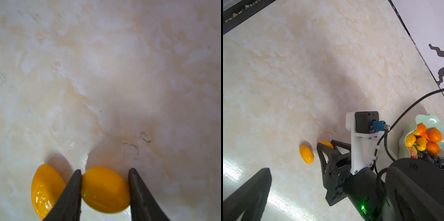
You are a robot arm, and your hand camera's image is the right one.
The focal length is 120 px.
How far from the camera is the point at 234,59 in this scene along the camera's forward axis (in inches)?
8.68

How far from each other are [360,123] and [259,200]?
14.9cm

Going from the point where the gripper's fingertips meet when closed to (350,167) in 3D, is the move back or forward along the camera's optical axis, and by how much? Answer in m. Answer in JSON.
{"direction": "forward", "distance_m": 0.106}

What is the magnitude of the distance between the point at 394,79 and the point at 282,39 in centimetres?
36.7

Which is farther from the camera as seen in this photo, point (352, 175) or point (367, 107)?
point (367, 107)

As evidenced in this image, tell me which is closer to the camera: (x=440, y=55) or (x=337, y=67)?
(x=337, y=67)

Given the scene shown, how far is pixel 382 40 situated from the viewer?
412mm

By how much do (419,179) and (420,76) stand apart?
500mm

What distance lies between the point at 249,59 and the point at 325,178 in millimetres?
256

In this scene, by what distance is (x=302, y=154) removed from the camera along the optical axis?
0.849ft

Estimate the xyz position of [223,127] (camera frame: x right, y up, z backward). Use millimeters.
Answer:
(-195, -29, -212)

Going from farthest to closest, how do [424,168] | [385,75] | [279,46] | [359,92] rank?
[385,75], [359,92], [279,46], [424,168]

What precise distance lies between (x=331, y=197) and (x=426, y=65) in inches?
25.08

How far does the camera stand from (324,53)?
30.9cm

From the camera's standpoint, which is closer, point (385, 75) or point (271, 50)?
point (271, 50)

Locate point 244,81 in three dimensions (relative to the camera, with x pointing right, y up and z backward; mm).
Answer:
(-172, 53, -228)

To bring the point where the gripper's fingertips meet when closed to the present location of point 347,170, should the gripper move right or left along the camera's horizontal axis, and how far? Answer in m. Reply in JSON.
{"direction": "right", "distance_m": 0.026}

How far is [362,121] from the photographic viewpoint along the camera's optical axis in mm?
194

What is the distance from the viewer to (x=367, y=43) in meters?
0.380

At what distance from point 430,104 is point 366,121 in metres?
0.486

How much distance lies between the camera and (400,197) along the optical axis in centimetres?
8.4

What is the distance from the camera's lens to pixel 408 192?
0.074 m

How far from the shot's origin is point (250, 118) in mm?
231

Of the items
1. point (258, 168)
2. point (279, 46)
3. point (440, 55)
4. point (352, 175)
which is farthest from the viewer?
point (440, 55)

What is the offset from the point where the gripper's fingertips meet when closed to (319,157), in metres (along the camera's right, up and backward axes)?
(-0.025, -0.045, -0.170)

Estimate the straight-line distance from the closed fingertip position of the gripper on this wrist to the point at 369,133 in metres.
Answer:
0.114

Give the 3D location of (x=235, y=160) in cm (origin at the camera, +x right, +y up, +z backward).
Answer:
(-17.7, -8.3, -21.9)
